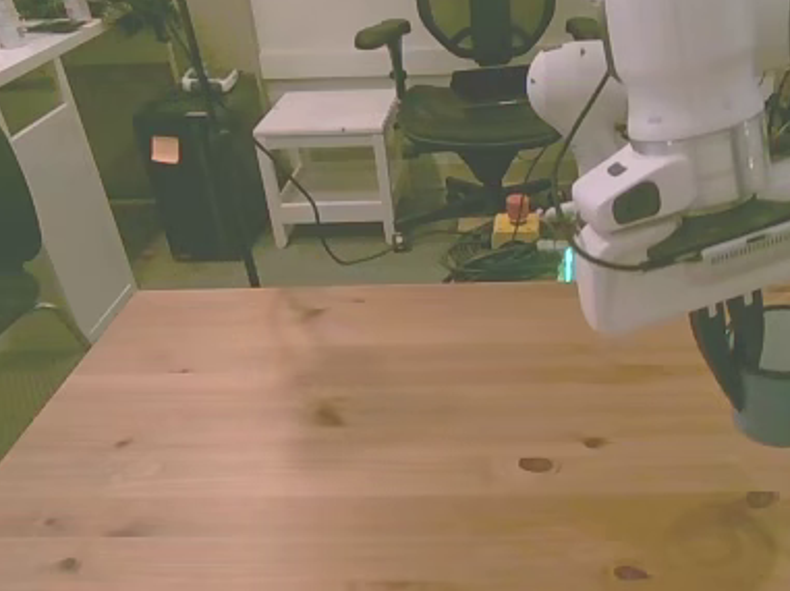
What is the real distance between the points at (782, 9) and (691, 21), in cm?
10.0
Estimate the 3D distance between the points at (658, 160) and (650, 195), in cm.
2.4
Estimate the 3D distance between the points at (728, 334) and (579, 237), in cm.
13.3
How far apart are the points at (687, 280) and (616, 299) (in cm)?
5.1
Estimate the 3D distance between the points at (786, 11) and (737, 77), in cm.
8.0
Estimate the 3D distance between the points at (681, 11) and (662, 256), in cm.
15.7
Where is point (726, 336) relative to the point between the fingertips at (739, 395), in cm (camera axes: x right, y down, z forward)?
-2.0, -4.5, -3.6
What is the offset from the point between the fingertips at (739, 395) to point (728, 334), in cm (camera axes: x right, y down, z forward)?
-1.8, -4.6, -3.6
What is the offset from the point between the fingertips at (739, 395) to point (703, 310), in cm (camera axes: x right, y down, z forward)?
-3.9, -6.4, -4.8
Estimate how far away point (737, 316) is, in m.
0.588
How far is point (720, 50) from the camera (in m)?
0.478
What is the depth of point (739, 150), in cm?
50.5
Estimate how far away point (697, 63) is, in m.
0.479
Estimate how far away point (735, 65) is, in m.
0.487
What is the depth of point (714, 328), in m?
0.588
